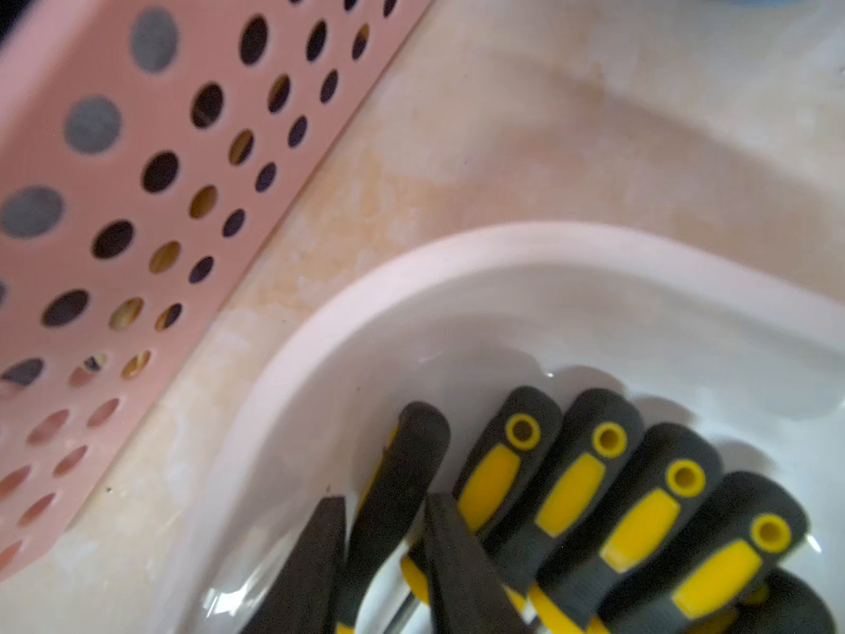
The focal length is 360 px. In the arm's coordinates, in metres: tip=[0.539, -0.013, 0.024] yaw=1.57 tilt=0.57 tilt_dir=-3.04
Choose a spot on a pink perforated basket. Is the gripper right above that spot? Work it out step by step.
Pink perforated basket: pixel (82, 214)
Going straight down, the gripper lands at: (382, 514)
Gap right in the picture ≈ -0.044 m
Gap up in the picture ≈ 0.061 m
Picture right, in the arm's axes = (cos(yaw), sin(yaw)) = (cos(1.57), sin(1.57)) = (0.001, 1.000)
Picture up, in the arm's axes = (-sin(yaw), cos(yaw)) = (-1.000, 0.001)
Move = gap right × picture right + gap up × picture up = -0.044 × (0.001, 1.000) + 0.061 × (-1.000, 0.001) = (-0.061, -0.044) m
Target = tip + move = (0.539, -0.013) + (-0.061, -0.044) = (0.478, -0.057) m
Length of the move = √((-0.061)² + (-0.044)²) = 0.075 m
Lined up (within 0.02 m)? 0.075 ≥ 0.02, so no
